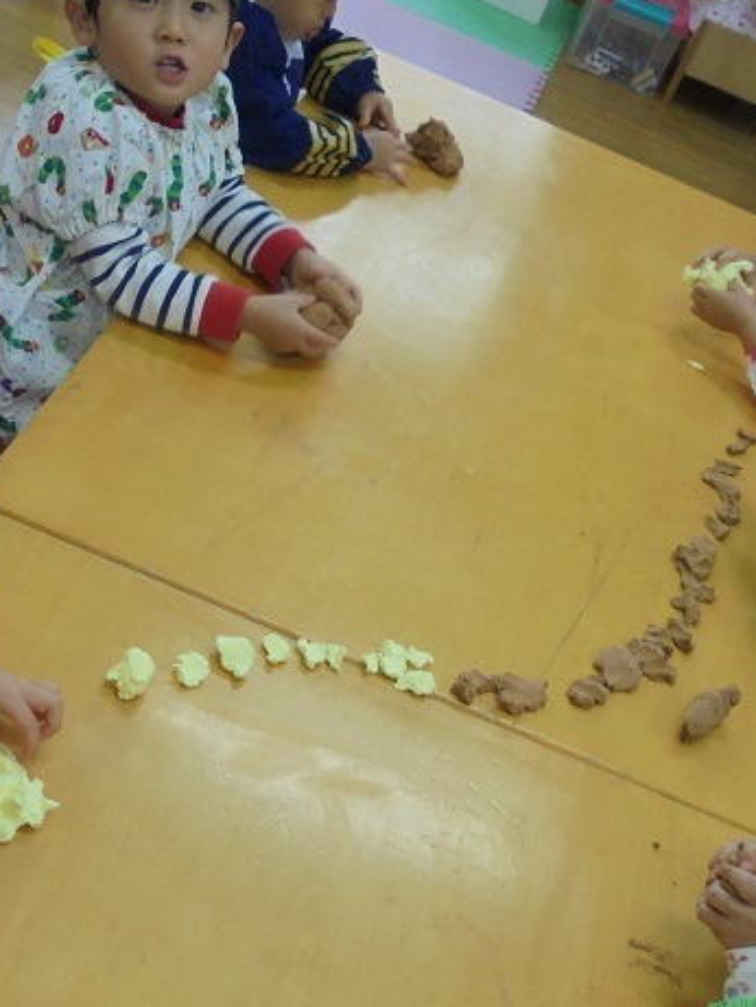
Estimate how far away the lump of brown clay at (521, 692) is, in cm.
119.1
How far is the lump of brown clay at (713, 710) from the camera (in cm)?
125.0
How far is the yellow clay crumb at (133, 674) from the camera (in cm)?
105.6
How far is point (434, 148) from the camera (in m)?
1.900
